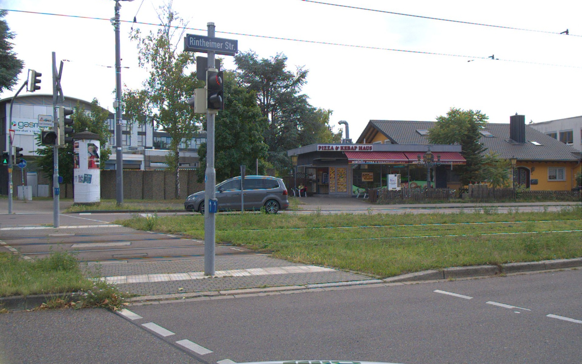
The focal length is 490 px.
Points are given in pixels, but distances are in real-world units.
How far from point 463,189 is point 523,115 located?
1512 centimetres

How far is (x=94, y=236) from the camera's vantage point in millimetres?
13152

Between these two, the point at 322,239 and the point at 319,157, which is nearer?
the point at 322,239

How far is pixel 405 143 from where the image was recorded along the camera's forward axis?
146ft

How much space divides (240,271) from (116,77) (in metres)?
21.0

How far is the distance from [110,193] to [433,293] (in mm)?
38792

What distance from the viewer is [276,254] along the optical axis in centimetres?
942

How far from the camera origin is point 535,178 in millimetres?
45630

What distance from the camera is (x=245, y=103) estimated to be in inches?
1342

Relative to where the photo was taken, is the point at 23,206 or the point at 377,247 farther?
the point at 23,206

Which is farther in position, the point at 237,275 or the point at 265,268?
the point at 265,268

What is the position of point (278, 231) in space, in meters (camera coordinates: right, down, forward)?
(-0.45, 1.31, 12.75)

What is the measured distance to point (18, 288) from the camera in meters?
5.85

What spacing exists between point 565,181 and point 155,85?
38.1m

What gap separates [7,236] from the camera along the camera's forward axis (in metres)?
13.2

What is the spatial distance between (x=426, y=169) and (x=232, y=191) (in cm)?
2487

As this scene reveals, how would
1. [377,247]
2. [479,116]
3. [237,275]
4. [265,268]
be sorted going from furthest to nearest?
[479,116]
[377,247]
[265,268]
[237,275]

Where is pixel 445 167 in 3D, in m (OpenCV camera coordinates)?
(12.20, -0.89, 39.77)

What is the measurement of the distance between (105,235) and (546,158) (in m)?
42.0

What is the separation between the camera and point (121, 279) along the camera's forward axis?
23.5 feet

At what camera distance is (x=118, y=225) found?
52.5 feet

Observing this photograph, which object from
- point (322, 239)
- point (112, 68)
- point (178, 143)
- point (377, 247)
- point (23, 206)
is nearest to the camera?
point (377, 247)

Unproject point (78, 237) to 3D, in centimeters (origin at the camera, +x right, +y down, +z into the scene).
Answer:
(-576, 147, 1299)
